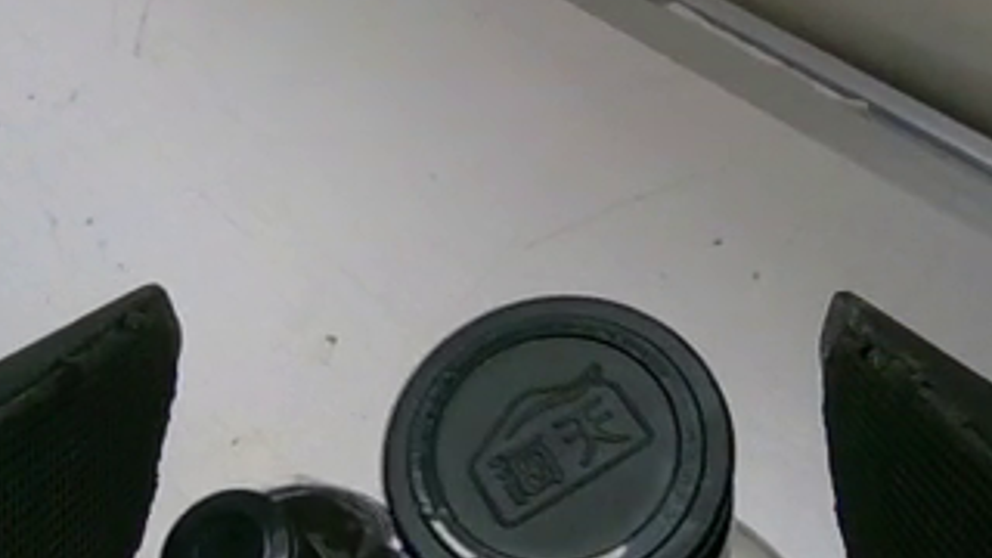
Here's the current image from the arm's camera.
* **range to the cap at pixel <562, 432> from gripper tips (centimeters):** 4.4
